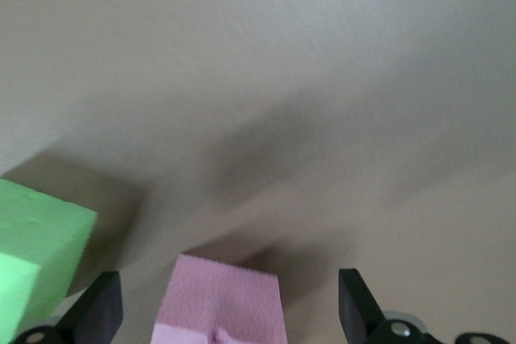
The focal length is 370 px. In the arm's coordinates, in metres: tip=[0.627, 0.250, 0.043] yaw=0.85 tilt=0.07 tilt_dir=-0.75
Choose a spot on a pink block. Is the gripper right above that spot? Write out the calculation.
Pink block: pixel (220, 315)
Spot straight below the gripper: (235, 228)
Offset right in the picture ≈ -0.006 m
Offset up in the picture ≈ -0.025 m
Picture right, in the arm's axes = (cos(yaw), sin(yaw)) = (cos(0.85), sin(0.85)) = (0.660, 0.751)
Picture up, in the arm's axes = (-sin(yaw), cos(yaw)) = (-0.751, 0.660)
Move = offset right · picture right + offset up · picture up = -0.006 · (0.660, 0.751) + (-0.025) · (-0.751, 0.660) = (0.015, -0.021) m
Goal = tip + move = (0.627, 0.250) + (0.015, -0.021) = (0.642, 0.229) m
Length of the move = √(0.015² + (-0.021)²) = 0.026 m
Lined up (within 0.02 m)? 0.026 ≥ 0.02, so no
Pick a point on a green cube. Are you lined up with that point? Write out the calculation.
Green cube: pixel (16, 239)
Spot straight below the gripper: (235, 228)
Offset right in the picture ≈ -0.096 m
Offset up in the picture ≈ 0.015 m, after correcting for the viewing angle (in raw pixels, the point is below the landing spot)
Picture right, in the arm's axes = (cos(yaw), sin(yaw)) = (cos(0.85), sin(0.85)) = (0.660, 0.751)
Picture up, in the arm's axes = (-sin(yaw), cos(yaw)) = (-0.751, 0.660)
Move = offset right · picture right + offset up · picture up = -0.096 · (0.660, 0.751) + 0.015 · (-0.751, 0.660) = (-0.075, -0.062) m
Goal = tip + move = (0.627, 0.250) + (-0.075, -0.062) = (0.552, 0.188) m
Length of the move = √((-0.075)² + (-0.062)²) = 0.097 m
Lined up (within 0.02 m)? 0.097 ≥ 0.02, so no
